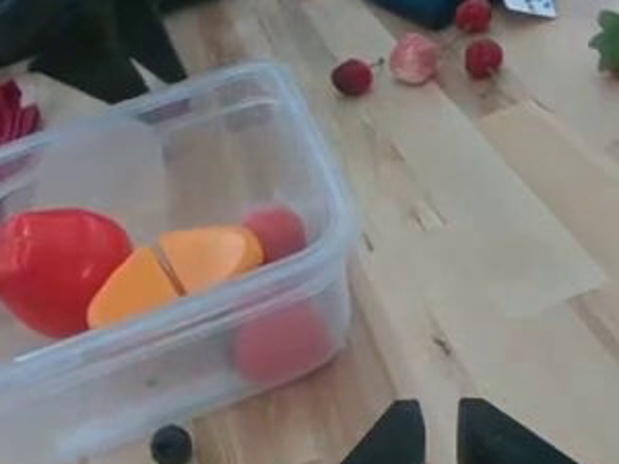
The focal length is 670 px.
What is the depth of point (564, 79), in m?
0.39
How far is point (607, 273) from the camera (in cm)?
27.2
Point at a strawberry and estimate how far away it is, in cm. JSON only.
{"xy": [485, 50], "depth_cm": 40.1}
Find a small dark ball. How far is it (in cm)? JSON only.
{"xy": [170, 446], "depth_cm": 24.7}
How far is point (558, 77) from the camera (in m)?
0.39
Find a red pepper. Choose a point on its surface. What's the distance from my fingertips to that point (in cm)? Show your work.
Where the fingertips would meet: at (440, 422), depth: about 10.9 cm
Red pepper: at (54, 252), depth: about 27.9 cm
Ahead = object depth - fingertip depth = 27.9 - 10.9 = 17.0 cm
Right of the fingertips: about -14.5 cm
Down from the fingertips: about -4.2 cm
Distance = sqrt(ahead^2 + right^2 + down^2) = sqrt(17.0^2 + (-14.5)^2 + (-4.2)^2) = 22.7 cm
